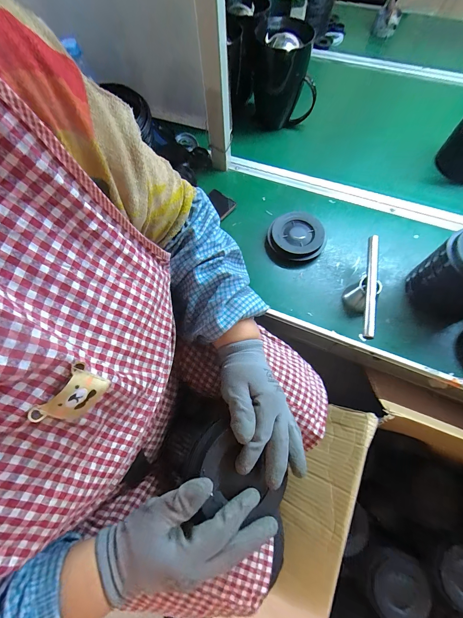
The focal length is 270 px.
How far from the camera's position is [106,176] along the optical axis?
0.222 metres

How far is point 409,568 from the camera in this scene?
0.531 m

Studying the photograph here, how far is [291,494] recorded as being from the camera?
492 millimetres

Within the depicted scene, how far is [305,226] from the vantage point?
57.6 centimetres

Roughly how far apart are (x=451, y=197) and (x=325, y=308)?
486 millimetres

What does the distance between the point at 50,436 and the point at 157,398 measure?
10.6 cm

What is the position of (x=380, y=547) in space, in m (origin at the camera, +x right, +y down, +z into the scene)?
(0.312, 0.503, 0.564)

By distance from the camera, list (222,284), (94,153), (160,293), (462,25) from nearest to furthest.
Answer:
(94,153)
(160,293)
(222,284)
(462,25)

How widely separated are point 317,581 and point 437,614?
0.391 metres

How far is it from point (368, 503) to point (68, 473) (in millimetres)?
668

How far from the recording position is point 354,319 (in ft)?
1.687

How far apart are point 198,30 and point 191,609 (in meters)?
0.809

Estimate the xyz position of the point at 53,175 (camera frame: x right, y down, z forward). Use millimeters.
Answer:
(-116, -86, 172)

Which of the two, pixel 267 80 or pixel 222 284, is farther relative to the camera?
pixel 267 80

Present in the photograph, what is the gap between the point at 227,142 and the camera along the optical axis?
615 mm

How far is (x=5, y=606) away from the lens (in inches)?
8.15

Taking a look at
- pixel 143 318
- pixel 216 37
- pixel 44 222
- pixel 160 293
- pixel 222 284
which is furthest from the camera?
pixel 216 37

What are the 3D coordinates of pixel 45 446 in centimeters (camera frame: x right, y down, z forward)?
(-13.0, 9.6, 18.4)

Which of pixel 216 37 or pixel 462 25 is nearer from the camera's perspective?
pixel 216 37

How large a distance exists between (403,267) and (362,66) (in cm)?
69.7

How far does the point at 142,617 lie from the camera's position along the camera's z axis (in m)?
0.995

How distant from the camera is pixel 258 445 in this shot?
0.904ft

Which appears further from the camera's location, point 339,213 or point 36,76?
point 339,213
